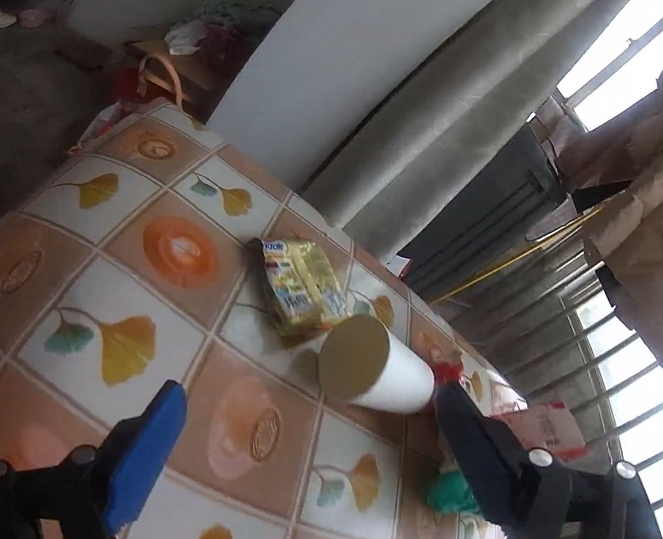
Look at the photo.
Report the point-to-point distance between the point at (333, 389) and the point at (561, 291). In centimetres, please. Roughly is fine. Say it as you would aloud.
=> One hundred fifty-three centimetres
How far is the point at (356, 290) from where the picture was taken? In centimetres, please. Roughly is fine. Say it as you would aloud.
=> Thirty-eight centimetres
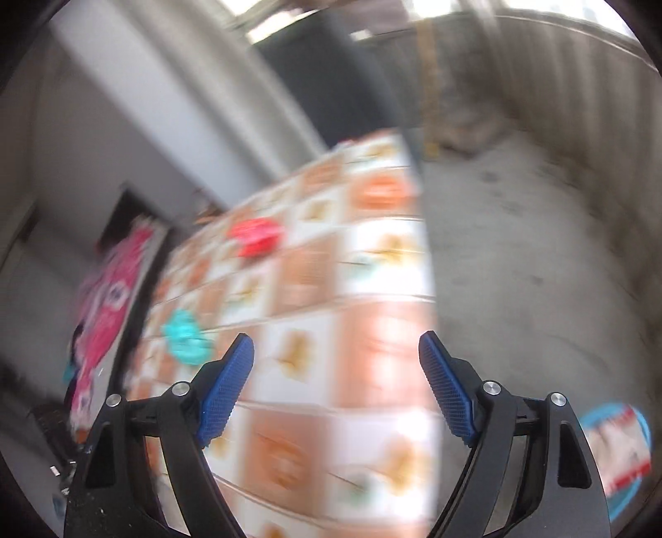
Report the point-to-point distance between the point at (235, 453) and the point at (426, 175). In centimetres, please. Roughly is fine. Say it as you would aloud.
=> One hundred ten centimetres
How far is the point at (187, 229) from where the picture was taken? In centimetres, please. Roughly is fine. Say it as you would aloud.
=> Two hundred eighteen centimetres
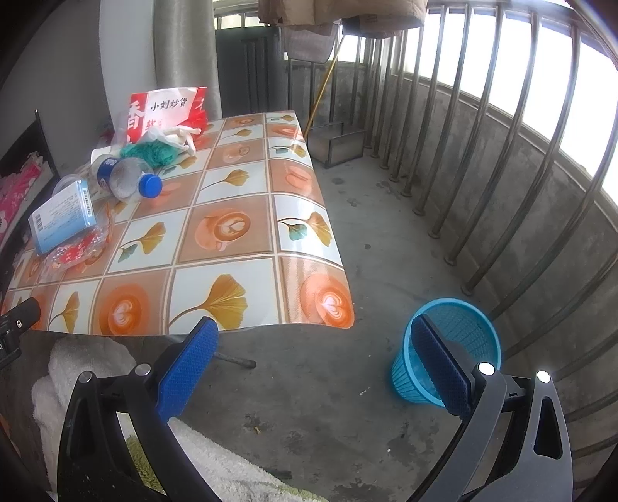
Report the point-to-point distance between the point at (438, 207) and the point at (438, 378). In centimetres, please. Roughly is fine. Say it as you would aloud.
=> One hundred seven centimetres
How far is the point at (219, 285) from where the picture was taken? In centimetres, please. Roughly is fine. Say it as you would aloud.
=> Eighteen centimetres
